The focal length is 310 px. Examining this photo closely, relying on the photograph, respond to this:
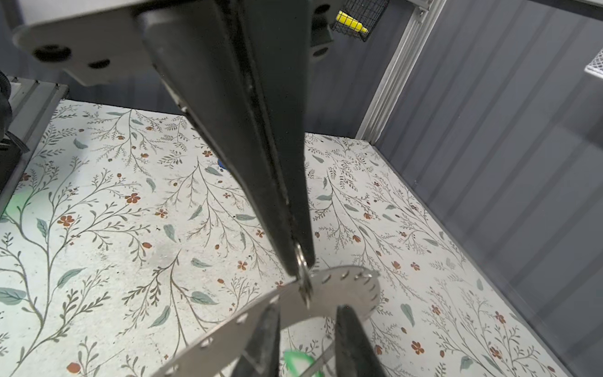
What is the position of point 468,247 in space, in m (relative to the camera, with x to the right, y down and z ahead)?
(0.352, 0.113, 0.659)

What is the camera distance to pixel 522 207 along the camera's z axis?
56.2 cm

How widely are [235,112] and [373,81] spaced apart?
0.808 m

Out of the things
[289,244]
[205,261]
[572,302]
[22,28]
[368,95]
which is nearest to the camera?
[22,28]

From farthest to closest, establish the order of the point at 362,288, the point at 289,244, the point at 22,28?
1. the point at 362,288
2. the point at 289,244
3. the point at 22,28

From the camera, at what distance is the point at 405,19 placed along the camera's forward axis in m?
0.733

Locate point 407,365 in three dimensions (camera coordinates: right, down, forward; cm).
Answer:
(12.9, 19.8, 40.0)

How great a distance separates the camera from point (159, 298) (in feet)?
1.170

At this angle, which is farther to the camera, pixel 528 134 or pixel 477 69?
pixel 477 69

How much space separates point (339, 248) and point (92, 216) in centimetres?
34.6

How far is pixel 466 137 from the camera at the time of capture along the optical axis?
0.656 metres

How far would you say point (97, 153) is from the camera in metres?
0.483

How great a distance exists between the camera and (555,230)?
1.695 feet

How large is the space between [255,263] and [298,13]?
382mm

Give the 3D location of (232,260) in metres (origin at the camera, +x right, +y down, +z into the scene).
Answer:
(-0.090, 0.086, 0.423)

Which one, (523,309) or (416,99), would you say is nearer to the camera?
(523,309)

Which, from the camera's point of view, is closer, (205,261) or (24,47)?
(24,47)

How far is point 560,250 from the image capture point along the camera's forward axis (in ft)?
1.684

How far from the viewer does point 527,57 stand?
540 millimetres

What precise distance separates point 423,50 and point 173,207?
2.247 ft

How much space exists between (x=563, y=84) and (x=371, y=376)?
636mm

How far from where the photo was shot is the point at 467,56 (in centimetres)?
64.7

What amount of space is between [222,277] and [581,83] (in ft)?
2.019
